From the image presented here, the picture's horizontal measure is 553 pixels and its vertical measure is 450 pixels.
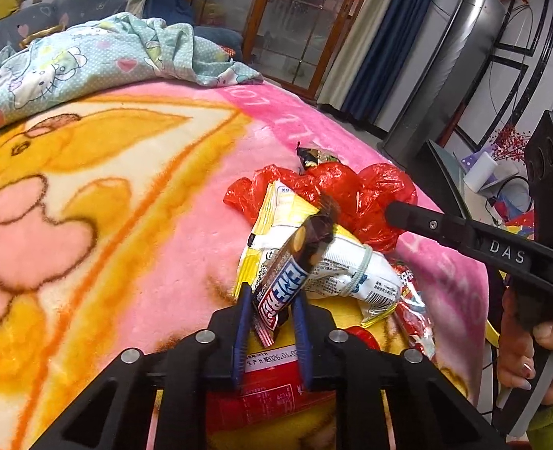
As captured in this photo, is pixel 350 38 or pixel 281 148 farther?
pixel 350 38

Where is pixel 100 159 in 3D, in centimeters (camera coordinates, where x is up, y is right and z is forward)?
(5.9, -15.3, 16.9)

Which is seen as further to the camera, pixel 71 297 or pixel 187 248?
pixel 187 248

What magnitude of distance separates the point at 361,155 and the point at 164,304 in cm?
29.8

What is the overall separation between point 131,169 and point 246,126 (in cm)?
14.4

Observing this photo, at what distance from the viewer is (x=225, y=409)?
68 mm

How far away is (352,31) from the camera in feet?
4.595

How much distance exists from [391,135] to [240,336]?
2.051 metres

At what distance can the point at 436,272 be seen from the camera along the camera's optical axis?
20.7 centimetres

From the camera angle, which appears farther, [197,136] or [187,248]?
[197,136]

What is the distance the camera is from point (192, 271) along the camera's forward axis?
0.135m

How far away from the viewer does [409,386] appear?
5.2 cm

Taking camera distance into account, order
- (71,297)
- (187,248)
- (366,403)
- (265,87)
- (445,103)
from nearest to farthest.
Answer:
(366,403)
(71,297)
(187,248)
(265,87)
(445,103)

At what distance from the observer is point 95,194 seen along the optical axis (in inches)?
5.72

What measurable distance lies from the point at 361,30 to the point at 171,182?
6.758 feet

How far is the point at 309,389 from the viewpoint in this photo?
6.4cm

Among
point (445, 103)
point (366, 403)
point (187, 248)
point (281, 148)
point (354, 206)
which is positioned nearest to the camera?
point (366, 403)

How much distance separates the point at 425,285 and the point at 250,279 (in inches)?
6.40

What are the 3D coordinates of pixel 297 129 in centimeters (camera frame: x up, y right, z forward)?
(12.5, 2.7, 30.3)

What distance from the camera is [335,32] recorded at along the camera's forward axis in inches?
65.02

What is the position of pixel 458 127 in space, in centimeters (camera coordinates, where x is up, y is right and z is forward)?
(79.4, 146.4, 144.8)

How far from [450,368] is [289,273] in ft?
0.569

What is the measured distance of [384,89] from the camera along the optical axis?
1.706 m
